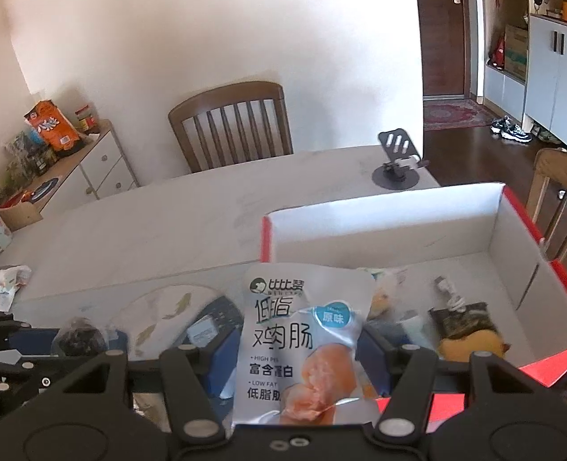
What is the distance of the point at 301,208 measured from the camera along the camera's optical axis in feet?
1.126

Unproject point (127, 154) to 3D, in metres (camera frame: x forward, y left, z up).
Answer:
(1.301, 0.671, 0.336)

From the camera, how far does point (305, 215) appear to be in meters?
0.348

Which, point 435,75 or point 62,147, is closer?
point 62,147

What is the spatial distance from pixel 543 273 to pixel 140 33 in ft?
4.284

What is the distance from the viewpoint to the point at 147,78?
1.101 m

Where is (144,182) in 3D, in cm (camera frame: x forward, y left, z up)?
(139.7, 62.3, 22.0)

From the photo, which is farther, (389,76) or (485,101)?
(485,101)

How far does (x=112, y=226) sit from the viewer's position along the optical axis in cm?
61.7

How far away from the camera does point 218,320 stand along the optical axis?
0.390 meters

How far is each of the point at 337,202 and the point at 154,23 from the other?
1.083 metres

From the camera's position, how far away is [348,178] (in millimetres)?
560

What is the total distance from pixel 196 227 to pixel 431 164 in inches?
67.24

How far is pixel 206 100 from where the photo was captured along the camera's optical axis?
1.140 metres

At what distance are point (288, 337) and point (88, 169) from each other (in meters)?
1.159

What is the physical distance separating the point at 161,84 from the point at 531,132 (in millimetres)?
2436

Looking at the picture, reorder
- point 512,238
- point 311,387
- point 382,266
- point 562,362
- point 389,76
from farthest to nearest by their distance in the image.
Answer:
point 389,76, point 382,266, point 512,238, point 562,362, point 311,387

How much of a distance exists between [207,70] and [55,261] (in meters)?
0.856

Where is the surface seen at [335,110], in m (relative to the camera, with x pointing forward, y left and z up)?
(1.226, -0.196, 0.467)

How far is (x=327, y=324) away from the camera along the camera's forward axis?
0.139 meters

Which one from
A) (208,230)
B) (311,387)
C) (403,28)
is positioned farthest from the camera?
(403,28)

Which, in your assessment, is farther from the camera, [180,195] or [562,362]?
[180,195]

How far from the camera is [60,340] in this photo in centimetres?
16.2
